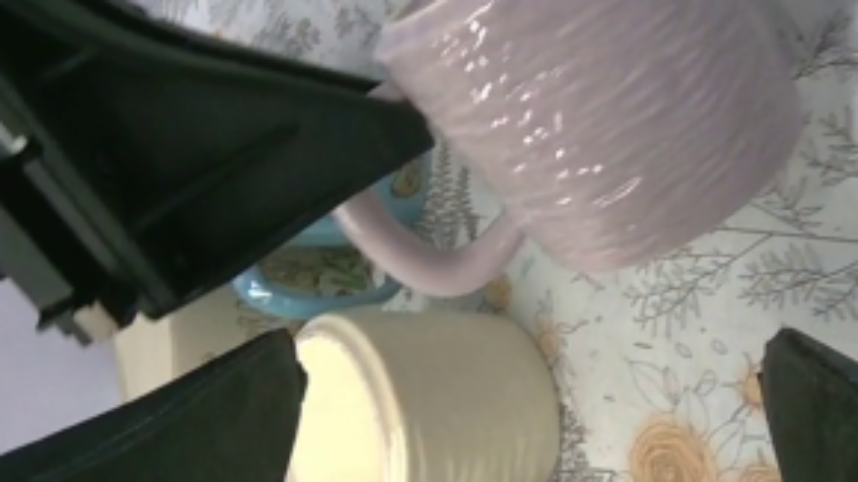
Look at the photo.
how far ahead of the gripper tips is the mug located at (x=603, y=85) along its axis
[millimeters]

66 mm.

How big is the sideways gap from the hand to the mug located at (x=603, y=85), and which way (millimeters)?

Right by 17 mm.

